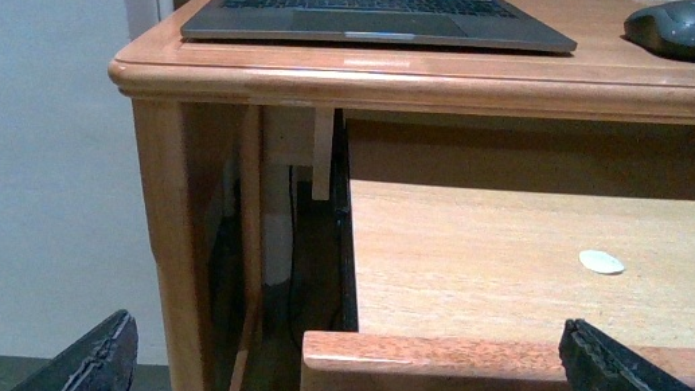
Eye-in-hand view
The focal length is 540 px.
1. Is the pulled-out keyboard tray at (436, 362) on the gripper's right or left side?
It's right for the pulled-out keyboard tray at (436, 362).
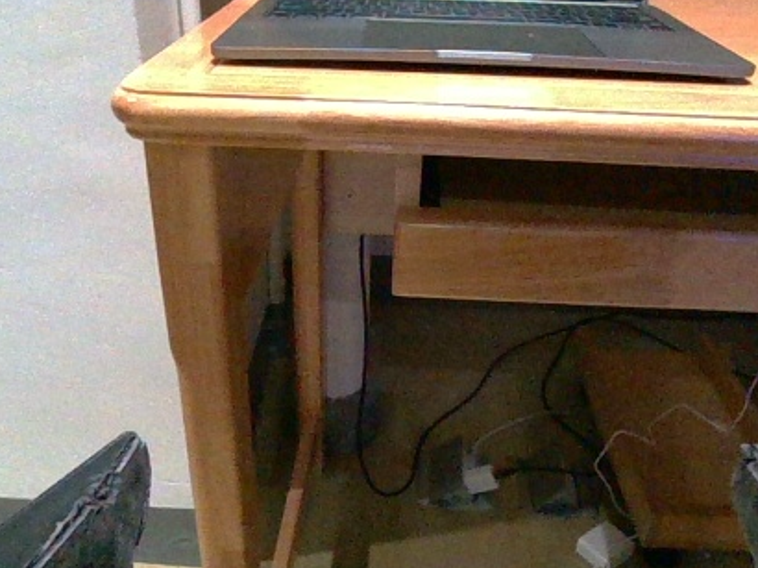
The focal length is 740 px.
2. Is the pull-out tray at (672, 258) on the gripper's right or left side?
It's right for the pull-out tray at (672, 258).
